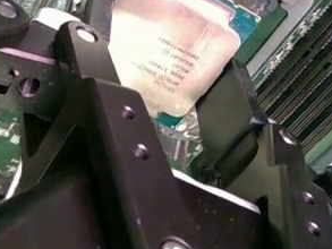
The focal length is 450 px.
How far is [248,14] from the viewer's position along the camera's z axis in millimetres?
154

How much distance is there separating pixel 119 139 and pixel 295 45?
11.8 cm

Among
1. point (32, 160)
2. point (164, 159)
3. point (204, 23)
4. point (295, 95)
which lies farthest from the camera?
point (295, 95)

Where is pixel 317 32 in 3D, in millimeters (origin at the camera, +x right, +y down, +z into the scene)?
(56, -34, 169)

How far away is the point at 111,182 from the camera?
71 millimetres

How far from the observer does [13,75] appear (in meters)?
0.100

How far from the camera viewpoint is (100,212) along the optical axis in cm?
7.2

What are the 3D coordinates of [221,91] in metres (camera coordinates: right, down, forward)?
(0.018, -0.011, 0.149)

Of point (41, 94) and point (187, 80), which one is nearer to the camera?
point (41, 94)

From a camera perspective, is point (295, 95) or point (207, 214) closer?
point (207, 214)

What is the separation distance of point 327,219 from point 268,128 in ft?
0.109

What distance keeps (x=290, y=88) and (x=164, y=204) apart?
0.127m

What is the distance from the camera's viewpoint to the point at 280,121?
0.643 ft

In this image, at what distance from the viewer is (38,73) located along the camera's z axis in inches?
3.96

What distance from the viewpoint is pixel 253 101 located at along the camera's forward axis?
0.442 feet

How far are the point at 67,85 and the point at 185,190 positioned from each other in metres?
0.034

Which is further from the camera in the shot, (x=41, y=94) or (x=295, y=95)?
(x=295, y=95)

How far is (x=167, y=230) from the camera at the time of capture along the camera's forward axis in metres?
0.067

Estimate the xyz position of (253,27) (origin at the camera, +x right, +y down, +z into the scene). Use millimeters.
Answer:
(30, -34, 156)

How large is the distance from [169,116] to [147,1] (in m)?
0.046

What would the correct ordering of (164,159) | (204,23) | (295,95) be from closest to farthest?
(164,159)
(204,23)
(295,95)

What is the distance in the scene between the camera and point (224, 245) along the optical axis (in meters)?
0.082
